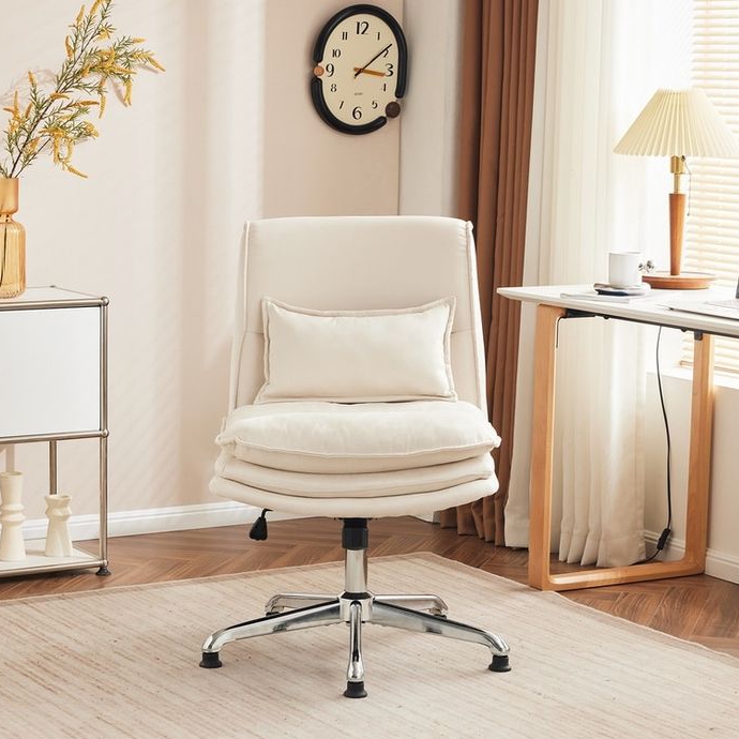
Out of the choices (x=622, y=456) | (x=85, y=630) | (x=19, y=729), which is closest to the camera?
(x=19, y=729)

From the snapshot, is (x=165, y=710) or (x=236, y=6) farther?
(x=236, y=6)

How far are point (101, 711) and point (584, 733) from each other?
947 millimetres

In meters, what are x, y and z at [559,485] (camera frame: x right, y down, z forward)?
(0.57, 0.35, 4.15)

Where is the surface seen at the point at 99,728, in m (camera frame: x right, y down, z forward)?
(-0.52, 0.69, 2.65)

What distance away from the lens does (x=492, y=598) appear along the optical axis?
141 inches

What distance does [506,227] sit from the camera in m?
4.22

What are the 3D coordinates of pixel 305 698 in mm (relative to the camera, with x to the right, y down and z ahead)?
(-130, 671, 2823)

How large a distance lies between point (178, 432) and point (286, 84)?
1158mm

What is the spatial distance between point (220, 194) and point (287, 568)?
1221mm

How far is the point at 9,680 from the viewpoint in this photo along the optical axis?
2912 millimetres

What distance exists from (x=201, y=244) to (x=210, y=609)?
1322mm

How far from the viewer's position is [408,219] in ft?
10.9

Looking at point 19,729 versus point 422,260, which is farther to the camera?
point 422,260

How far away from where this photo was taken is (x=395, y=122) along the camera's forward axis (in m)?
4.66

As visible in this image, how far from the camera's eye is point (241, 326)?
3.21 metres

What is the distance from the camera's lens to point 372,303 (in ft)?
10.8

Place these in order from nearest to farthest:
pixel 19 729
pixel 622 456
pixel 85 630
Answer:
pixel 19 729 → pixel 85 630 → pixel 622 456

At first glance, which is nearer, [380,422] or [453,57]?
[380,422]

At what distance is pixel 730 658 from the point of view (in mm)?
3122

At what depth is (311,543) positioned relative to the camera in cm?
419

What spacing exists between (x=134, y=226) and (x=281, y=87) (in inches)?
26.4

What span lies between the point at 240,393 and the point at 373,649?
660 millimetres
